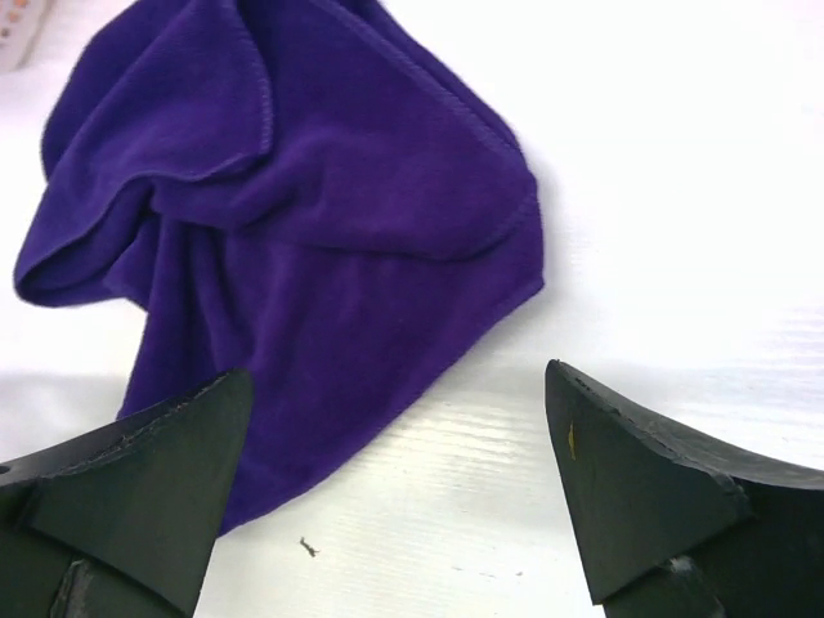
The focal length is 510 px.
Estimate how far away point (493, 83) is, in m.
0.233
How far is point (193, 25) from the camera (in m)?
0.240
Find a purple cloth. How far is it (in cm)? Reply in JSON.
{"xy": [322, 219], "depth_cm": 24.6}
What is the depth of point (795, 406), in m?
0.198
